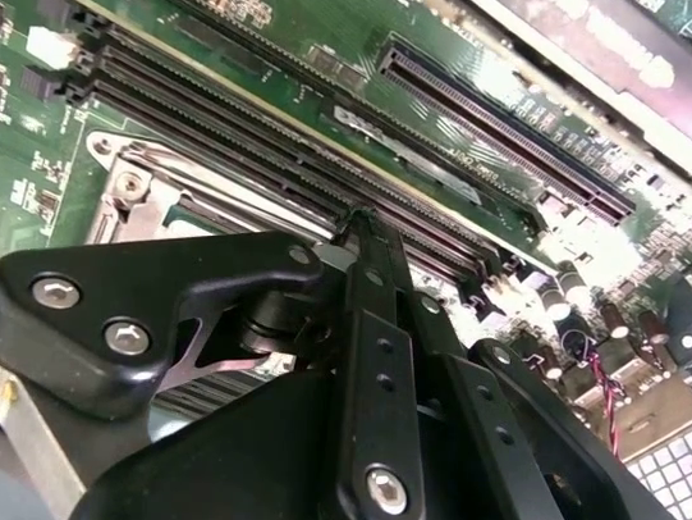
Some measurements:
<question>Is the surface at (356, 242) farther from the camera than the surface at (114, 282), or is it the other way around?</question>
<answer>the surface at (356, 242)</answer>
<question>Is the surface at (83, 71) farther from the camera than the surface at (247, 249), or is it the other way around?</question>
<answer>the surface at (83, 71)</answer>
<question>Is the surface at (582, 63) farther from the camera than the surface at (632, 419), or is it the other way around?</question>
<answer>the surface at (632, 419)</answer>
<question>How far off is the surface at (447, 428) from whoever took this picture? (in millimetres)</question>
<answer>roughly 90 mm</answer>
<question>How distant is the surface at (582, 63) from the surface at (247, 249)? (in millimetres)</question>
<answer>roughly 69 mm</answer>
